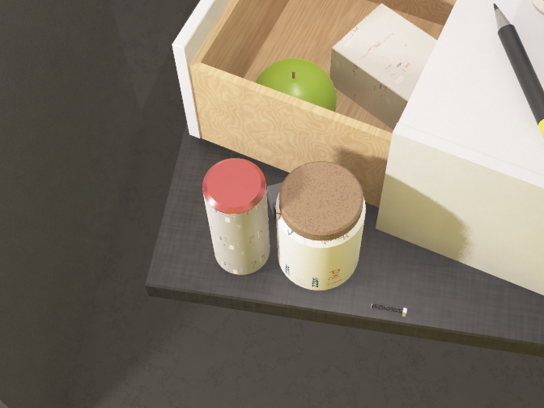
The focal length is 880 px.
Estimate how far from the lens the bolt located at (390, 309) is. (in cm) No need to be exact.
81
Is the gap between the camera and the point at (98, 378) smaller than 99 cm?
No.
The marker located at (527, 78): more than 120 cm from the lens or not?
No.
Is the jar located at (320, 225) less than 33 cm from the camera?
No.
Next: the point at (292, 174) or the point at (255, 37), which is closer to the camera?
point at (292, 174)
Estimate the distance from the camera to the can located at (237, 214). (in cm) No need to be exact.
72
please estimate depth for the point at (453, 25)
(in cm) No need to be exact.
76
